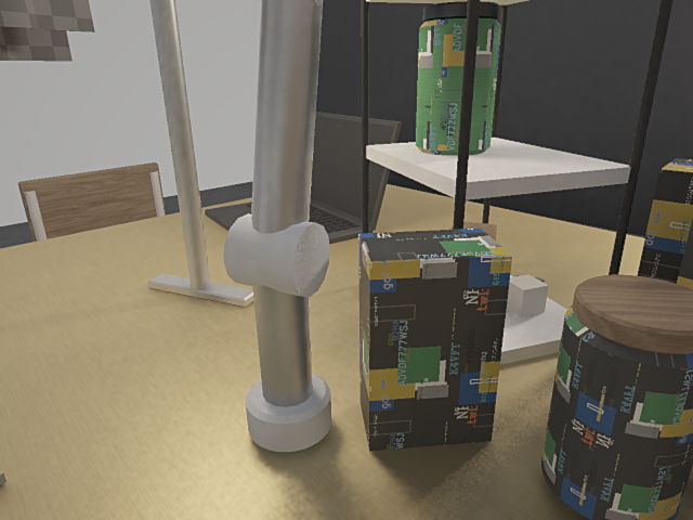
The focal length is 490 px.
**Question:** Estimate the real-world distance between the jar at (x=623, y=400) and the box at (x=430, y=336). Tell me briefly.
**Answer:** Approximately 124 mm.

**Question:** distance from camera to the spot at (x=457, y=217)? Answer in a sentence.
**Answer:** I'd estimate 417 mm.

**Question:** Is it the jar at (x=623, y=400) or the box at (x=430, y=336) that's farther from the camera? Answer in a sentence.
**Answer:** That would be the box.

